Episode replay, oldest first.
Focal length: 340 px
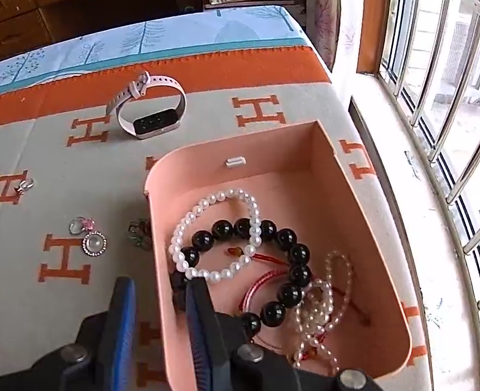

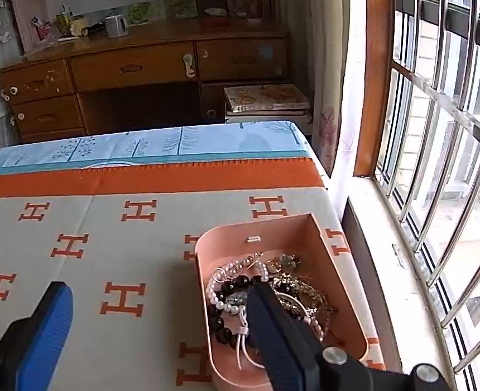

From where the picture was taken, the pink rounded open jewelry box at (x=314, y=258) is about 359 mm away.
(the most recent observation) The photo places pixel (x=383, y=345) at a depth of 723 mm.
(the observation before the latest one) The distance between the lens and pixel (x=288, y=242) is 225 mm.
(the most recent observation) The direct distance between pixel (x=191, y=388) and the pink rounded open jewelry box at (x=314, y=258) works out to 182 mm.
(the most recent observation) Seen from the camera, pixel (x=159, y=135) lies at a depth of 636 mm.
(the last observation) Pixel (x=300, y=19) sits 1081 mm from the camera.
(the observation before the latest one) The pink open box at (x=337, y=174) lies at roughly 225 mm from the camera.
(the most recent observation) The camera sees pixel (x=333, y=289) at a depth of 310 mm.
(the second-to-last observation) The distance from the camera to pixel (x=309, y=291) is 209 mm.
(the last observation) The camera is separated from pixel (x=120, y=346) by 288 mm.
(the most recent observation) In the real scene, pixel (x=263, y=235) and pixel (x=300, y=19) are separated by 985 mm, point to point.
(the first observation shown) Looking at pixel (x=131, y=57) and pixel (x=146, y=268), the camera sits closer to pixel (x=146, y=268).
